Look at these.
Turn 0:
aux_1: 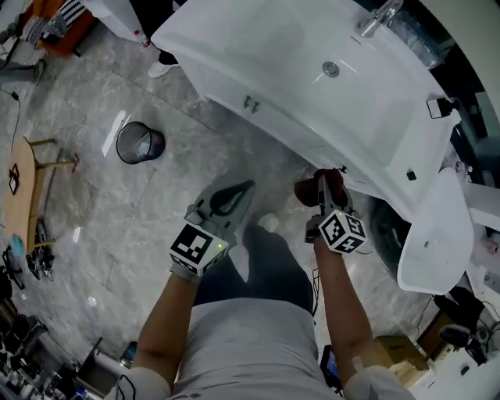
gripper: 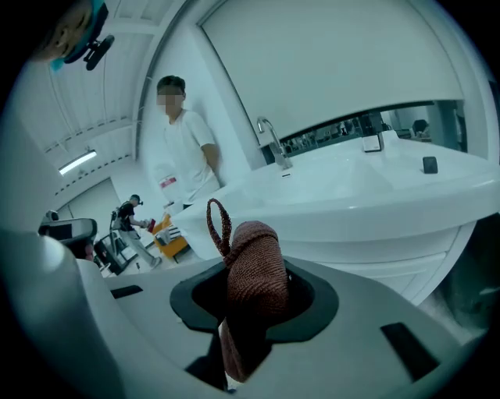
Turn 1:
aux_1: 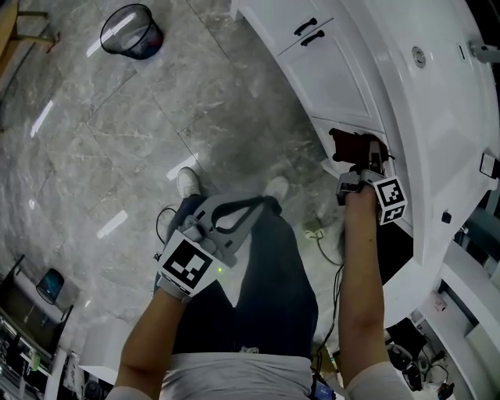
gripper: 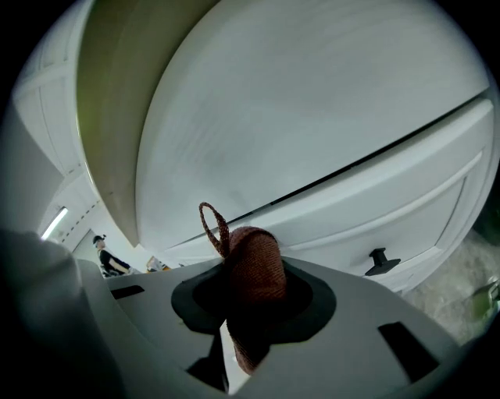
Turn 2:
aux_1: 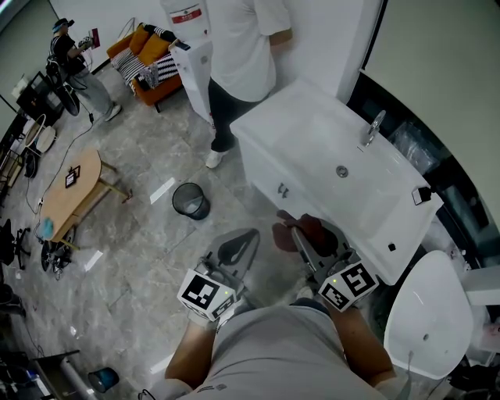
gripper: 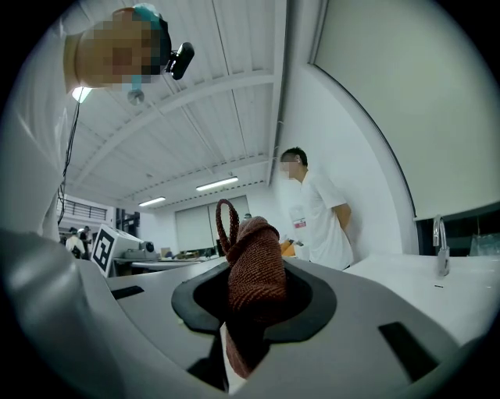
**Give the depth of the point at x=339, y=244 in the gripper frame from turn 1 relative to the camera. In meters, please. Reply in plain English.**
Roughly 0.071 m from the viewpoint.

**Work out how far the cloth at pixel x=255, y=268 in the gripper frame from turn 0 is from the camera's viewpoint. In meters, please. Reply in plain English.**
It's about 0.074 m away.

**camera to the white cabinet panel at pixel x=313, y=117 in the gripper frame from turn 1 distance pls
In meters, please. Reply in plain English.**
0.035 m from the camera.

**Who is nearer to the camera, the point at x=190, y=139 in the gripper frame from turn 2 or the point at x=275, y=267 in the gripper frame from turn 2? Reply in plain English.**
It's the point at x=275, y=267 in the gripper frame from turn 2.

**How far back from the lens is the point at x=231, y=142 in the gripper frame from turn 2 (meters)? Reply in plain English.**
The camera is 2.256 m from the point at x=231, y=142 in the gripper frame from turn 2.

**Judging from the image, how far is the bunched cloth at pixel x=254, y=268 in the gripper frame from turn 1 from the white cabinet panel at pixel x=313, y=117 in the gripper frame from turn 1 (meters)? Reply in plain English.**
Just about 0.086 m.

